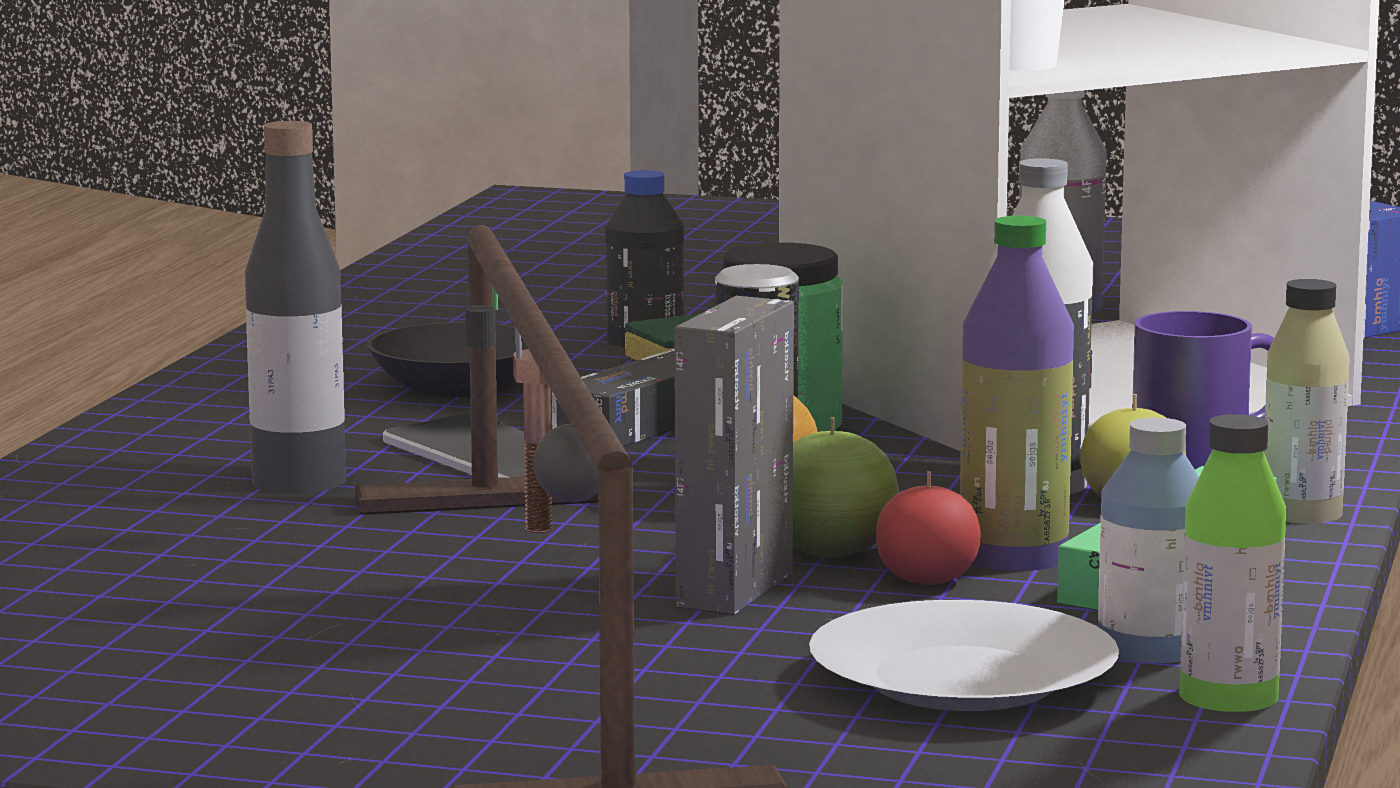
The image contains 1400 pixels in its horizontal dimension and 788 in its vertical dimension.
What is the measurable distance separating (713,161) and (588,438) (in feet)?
14.47

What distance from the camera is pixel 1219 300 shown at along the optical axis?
2530 mm

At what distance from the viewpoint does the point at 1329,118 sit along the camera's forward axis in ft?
7.87

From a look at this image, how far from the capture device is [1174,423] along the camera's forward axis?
73.91 inches

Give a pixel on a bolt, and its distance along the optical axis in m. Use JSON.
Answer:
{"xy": [532, 436], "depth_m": 1.990}

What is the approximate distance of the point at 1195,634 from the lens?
1.80 metres

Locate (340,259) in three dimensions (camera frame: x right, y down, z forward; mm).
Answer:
(-434, -162, 4205)

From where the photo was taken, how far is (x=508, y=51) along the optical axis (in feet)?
13.40

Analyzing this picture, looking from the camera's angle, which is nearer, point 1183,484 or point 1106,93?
point 1183,484

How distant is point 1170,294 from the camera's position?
2580mm

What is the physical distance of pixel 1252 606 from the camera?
1.79 meters

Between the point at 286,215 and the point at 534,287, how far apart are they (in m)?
0.62

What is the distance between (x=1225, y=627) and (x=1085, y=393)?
420mm

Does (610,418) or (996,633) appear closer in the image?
(996,633)

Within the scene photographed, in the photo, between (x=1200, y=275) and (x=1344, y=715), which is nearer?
(x=1344, y=715)

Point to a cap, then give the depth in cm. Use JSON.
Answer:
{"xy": [480, 326], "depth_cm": 207.4}

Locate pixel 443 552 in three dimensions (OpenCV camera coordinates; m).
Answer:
(-0.153, 0.095, 2.079)

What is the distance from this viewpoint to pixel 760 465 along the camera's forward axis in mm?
1974

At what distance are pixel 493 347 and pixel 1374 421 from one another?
0.63m
